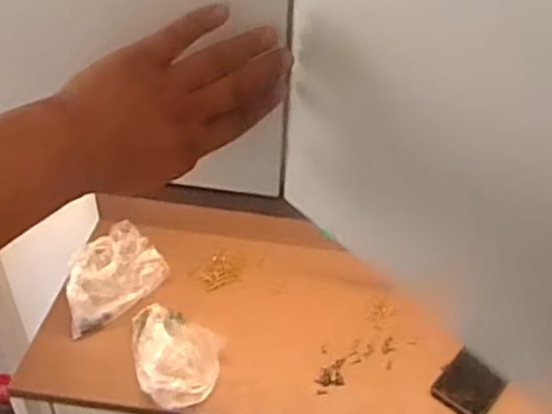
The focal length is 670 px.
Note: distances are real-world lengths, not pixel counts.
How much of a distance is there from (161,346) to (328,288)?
0.936ft

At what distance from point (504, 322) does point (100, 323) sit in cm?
68.3

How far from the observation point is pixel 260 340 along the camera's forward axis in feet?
3.229

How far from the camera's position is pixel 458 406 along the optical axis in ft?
2.973

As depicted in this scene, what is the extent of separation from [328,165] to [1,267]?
105.5 centimetres

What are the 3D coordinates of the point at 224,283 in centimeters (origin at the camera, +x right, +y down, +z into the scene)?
(-8.1, 11.9, 105.5)

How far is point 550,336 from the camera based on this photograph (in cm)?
42.7

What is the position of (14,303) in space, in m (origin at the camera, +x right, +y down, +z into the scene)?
(-0.540, 0.201, 1.422)

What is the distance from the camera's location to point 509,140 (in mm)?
426

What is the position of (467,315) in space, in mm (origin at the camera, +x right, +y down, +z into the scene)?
(141, 80, 480)

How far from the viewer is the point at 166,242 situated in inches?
44.02

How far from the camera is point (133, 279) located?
41.03 inches

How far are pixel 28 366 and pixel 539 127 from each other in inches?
30.93

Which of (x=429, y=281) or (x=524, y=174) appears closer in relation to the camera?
(x=524, y=174)

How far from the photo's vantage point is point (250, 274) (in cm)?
106.9

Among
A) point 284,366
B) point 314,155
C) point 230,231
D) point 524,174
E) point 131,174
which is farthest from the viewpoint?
point 230,231

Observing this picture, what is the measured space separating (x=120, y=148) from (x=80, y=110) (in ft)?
0.117

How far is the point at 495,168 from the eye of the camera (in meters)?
0.438

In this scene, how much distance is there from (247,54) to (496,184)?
0.643ft

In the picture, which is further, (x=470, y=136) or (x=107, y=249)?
(x=107, y=249)

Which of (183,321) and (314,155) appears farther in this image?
(183,321)

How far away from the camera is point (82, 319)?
98.3 centimetres

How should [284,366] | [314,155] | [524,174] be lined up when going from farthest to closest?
[284,366], [314,155], [524,174]
